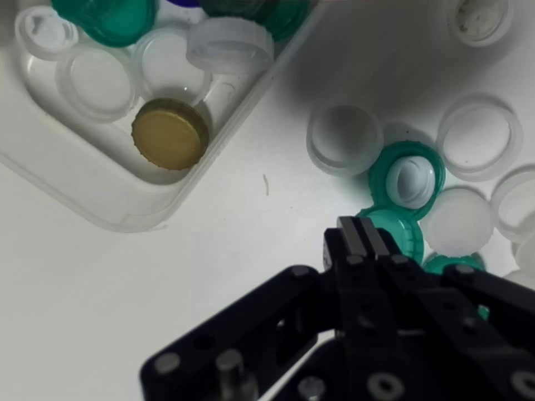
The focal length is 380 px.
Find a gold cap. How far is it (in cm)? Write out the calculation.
Position in the image: (169, 136)
Edges: (137, 114), (203, 154)
Size in the image = √((203 - 137)² + (154 - 114)²) = 77 px
Physical size ≈ 3.8 cm
Distance from the camera = focal length · physical size / size in the image = 380 · 3.8 / 77 = 18.8 cm
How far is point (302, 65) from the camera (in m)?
0.196
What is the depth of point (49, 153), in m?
0.211
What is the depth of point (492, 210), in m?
0.216
